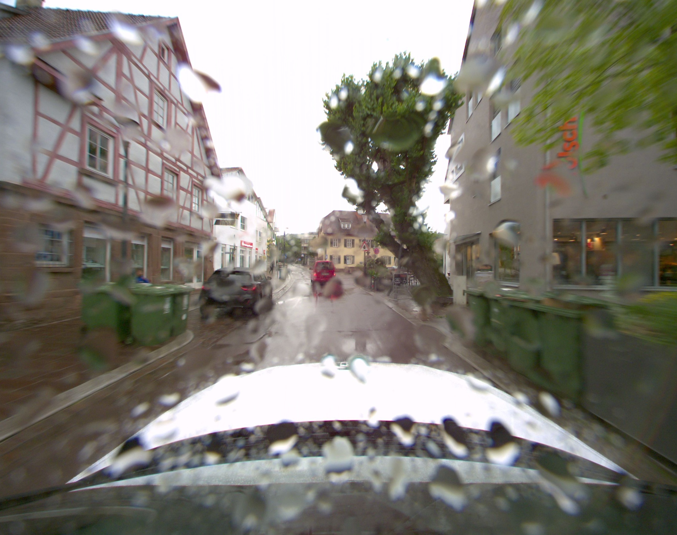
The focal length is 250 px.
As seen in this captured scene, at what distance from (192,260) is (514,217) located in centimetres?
1454

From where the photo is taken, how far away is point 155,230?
31.3 ft

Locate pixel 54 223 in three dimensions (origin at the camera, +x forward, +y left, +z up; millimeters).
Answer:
(6210, 7070, 1022)

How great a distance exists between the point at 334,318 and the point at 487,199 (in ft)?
34.0

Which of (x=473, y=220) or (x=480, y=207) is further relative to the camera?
(x=473, y=220)

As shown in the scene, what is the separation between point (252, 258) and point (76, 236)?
972 inches

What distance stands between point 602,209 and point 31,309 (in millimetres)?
16221

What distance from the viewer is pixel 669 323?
72.2 inches

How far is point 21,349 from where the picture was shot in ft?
18.1

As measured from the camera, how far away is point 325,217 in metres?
50.7

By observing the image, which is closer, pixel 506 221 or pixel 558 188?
pixel 558 188

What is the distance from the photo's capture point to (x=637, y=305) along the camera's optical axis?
2223 mm

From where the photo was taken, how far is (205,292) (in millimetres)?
7408

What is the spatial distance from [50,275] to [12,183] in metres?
2.09

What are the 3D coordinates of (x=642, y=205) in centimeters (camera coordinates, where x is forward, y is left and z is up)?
(843, -995, 198)

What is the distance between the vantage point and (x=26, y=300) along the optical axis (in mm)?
5602

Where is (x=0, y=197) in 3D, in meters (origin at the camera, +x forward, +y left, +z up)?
(5.34, 7.23, 1.42)

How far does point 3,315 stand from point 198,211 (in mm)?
8180

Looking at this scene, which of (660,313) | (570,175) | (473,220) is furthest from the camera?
(473,220)

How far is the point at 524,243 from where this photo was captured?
9497 millimetres

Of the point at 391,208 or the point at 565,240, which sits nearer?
the point at 391,208

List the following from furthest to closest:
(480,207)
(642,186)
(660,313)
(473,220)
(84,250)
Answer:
(473,220) > (480,207) > (642,186) > (84,250) > (660,313)

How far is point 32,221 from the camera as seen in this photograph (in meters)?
5.81
